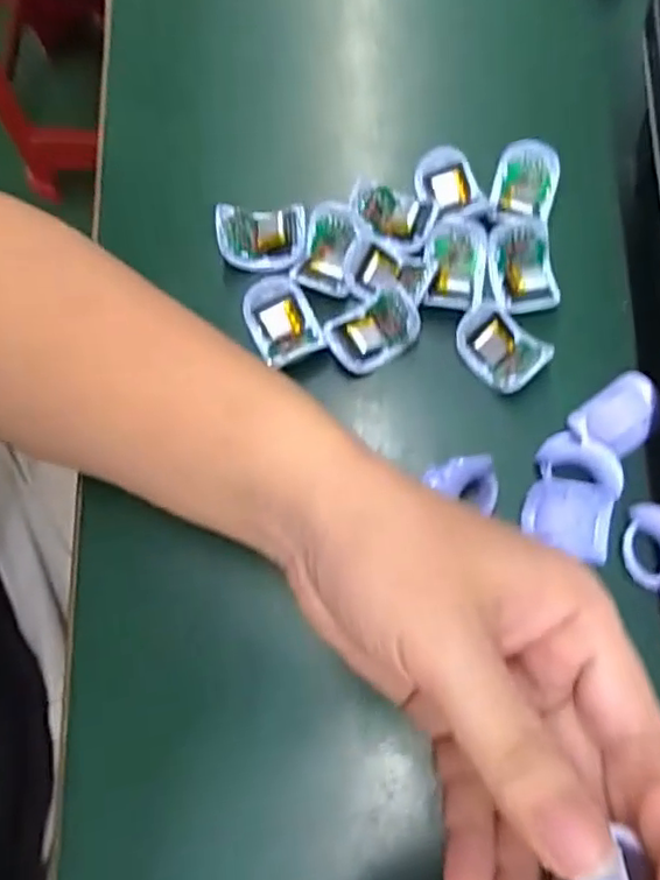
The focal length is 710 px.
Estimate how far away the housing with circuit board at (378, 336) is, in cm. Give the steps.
Edge pixels: (333, 358), (417, 305)
Physical size ≈ 4.6 cm
Size in pixels = sqrt((417 - 333)^2 + (358 - 305)^2) = 99 px
Depth = focal length * physical size / size in pixels = 710 * 4.6 / 99 = 33.0 cm
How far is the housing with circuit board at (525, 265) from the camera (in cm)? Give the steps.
Edge pixels: (511, 216), (531, 315)
Physical size ≈ 4.8 cm
Size in pixels = sqrt((531 - 511)^2 + (315 - 216)^2) = 101 px
Depth = focal length * physical size / size in pixels = 710 * 4.8 / 101 = 33.7 cm
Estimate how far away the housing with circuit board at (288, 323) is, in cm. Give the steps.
Edge pixels: (260, 279), (300, 364)
Physical size ≈ 4.5 cm
Size in pixels = sqrt((300 - 260)^2 + (364 - 279)^2) = 94 px
Depth = focal length * physical size / size in pixels = 710 * 4.5 / 94 = 34.0 cm
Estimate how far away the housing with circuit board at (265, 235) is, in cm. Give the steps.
Edge pixels: (215, 238), (305, 238)
Physical size ≈ 4.4 cm
Size in pixels = 305 - 215 = 90 px
Depth = focal length * physical size / size in pixels = 710 * 4.4 / 90 = 34.7 cm
